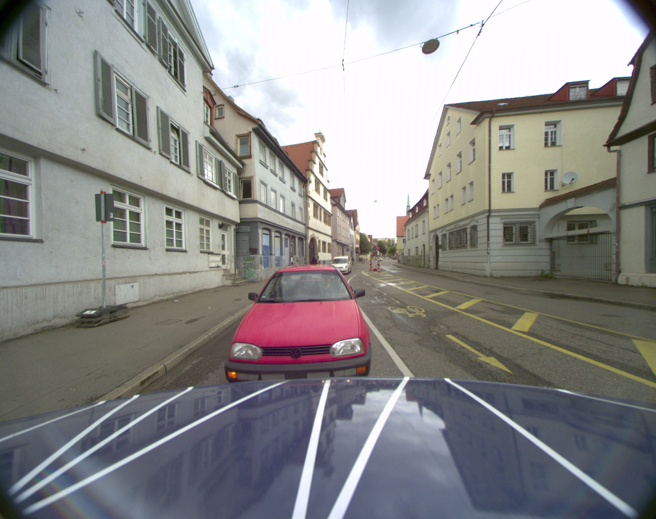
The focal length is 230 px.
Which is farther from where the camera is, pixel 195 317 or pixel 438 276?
pixel 438 276

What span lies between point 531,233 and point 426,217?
45.0 ft

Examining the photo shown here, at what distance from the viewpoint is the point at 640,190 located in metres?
9.80

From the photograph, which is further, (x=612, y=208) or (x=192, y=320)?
(x=612, y=208)

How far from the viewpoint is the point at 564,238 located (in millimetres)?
14904

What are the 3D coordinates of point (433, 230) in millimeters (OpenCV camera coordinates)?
(11767, -3528, 25893)

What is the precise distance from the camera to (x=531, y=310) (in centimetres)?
707

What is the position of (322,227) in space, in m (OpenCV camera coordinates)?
(-0.90, -4.30, 29.13)

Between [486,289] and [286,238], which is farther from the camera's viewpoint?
[286,238]

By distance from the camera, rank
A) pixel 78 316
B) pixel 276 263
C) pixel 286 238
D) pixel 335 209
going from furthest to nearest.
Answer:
pixel 335 209, pixel 286 238, pixel 276 263, pixel 78 316

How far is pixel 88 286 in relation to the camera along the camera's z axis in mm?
5503

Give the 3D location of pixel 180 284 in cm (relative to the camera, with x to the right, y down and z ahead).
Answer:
(-561, 84, 867)

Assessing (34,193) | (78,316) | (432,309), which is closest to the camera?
(34,193)

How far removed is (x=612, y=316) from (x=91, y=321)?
42.0 ft

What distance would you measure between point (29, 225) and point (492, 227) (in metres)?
20.2

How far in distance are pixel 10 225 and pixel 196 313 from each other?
3874 mm

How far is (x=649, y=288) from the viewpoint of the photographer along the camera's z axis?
9398 mm

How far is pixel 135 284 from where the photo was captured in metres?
6.70

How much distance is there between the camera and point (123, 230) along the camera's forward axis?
6.60 meters

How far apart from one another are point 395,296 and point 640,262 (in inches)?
416

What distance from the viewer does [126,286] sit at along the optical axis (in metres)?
6.39

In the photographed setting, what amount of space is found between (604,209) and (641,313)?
772 cm

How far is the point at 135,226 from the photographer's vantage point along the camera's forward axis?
698 cm
